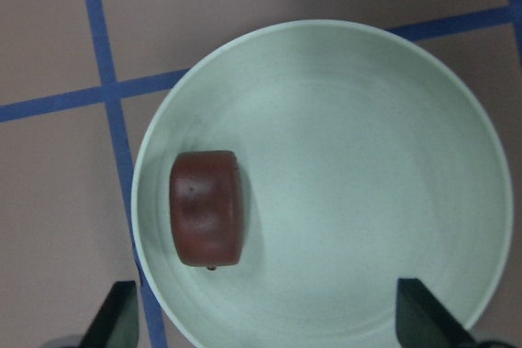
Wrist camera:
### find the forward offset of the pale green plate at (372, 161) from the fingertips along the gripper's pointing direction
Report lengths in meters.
Estimated 0.086 m.

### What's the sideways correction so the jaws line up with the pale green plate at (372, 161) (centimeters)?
It comes to 6.8 cm right.

